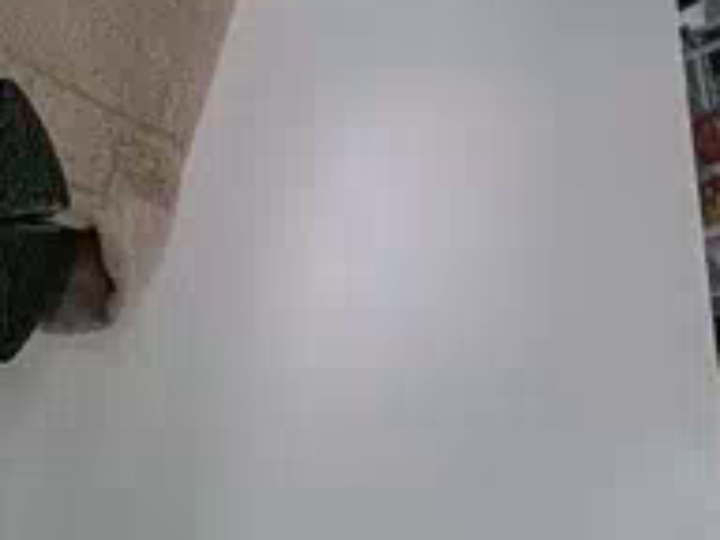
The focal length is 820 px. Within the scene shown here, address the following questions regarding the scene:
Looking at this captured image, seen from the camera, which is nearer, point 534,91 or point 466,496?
point 466,496

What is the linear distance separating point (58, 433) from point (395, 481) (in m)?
0.127

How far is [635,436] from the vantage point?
424 mm

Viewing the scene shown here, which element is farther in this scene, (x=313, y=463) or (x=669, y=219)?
(x=669, y=219)

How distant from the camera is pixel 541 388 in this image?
377 mm

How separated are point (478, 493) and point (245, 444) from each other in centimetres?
11.4

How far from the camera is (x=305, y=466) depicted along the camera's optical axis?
269 millimetres

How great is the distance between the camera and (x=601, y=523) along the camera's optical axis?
382mm

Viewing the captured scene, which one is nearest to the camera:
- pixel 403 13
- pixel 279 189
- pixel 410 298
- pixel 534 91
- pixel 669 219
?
pixel 279 189

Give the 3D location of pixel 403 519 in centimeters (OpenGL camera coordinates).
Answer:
(1.5, -8.8, -29.4)

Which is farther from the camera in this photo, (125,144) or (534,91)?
(534,91)

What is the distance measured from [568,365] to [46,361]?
0.260 meters

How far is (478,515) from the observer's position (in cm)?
32.3

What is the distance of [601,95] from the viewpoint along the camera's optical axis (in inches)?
20.51

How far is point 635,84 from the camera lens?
1.859 feet

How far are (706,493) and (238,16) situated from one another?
14.16 inches

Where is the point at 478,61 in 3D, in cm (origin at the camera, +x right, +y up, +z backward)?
(6.2, 10.9, -42.1)

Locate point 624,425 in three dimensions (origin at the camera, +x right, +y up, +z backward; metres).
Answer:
(0.133, -0.078, -0.420)

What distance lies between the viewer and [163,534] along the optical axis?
0.746ft

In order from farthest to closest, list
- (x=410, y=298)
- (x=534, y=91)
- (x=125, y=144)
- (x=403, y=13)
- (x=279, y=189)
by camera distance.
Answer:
(x=534, y=91) > (x=403, y=13) > (x=410, y=298) > (x=279, y=189) > (x=125, y=144)

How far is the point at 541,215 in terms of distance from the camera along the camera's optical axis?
42.2 centimetres

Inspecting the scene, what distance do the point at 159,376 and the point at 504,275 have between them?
0.629 ft

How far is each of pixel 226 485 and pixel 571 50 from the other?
375 mm
